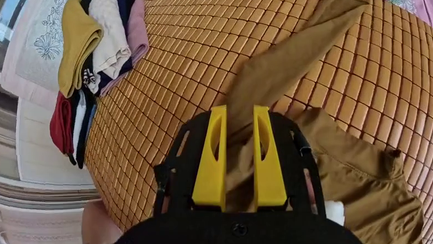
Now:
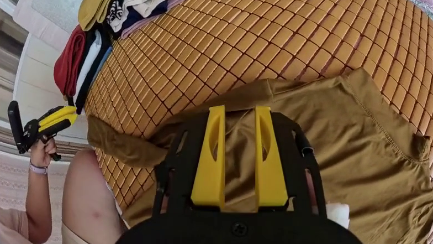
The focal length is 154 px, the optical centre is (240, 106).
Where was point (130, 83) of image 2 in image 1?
[116, 140]
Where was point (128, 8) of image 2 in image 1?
[99, 73]
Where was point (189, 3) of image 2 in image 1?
[150, 56]
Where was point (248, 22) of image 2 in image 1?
[199, 72]
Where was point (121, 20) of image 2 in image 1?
[96, 83]
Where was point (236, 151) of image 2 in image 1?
hidden
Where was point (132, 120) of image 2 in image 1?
[125, 174]
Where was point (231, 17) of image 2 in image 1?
[184, 69]
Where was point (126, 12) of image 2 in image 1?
[98, 76]
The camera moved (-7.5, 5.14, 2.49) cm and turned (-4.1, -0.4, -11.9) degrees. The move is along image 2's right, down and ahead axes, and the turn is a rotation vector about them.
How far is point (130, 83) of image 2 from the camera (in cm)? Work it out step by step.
Match in image 1: (116, 140)
Lens distortion: too large to triangulate
Estimated depth ≈ 30.9 cm
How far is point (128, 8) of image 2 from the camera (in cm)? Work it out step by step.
Match in image 1: (99, 73)
Lens distortion: too large to triangulate
Estimated depth ≈ 27.4 cm
